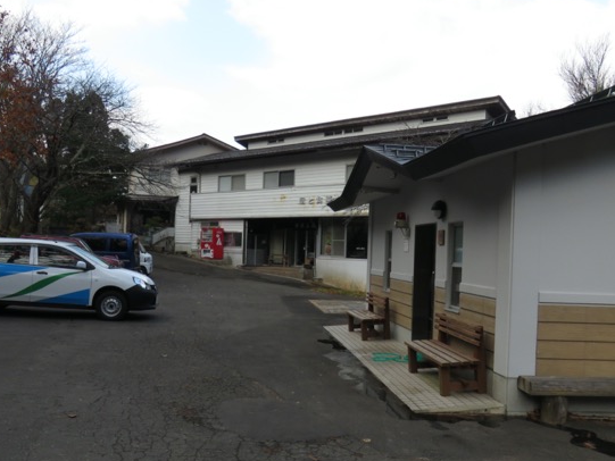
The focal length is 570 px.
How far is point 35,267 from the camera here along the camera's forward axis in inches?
478

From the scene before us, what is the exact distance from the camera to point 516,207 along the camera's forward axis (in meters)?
6.91

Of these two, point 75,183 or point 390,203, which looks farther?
point 75,183

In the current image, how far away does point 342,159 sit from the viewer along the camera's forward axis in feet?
91.3

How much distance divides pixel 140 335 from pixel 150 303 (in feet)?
6.47

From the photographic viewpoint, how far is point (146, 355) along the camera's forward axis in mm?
9167

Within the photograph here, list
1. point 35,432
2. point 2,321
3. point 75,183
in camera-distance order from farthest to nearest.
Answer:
1. point 75,183
2. point 2,321
3. point 35,432

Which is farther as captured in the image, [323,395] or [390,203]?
[390,203]

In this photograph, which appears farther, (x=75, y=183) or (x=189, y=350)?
(x=75, y=183)

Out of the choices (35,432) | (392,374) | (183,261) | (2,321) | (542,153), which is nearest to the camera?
(35,432)

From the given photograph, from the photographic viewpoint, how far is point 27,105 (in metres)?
18.4

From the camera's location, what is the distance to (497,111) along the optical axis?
31.5m

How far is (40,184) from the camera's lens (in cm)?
2423

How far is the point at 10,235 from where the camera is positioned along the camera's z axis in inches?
899

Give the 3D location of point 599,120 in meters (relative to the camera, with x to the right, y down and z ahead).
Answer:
(3.22, -1.20, 6.56)

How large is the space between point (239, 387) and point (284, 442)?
2126 mm

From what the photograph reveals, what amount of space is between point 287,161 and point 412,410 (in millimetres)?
24151

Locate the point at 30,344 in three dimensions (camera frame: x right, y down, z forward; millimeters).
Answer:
(-4773, 1967, 9531)

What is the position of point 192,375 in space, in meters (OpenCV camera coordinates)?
(-1.64, 2.07, 8.02)

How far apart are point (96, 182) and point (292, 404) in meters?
24.7

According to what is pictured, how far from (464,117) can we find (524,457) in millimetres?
28120

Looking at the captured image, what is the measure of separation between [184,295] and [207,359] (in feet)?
32.4

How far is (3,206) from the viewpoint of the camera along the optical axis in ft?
75.6
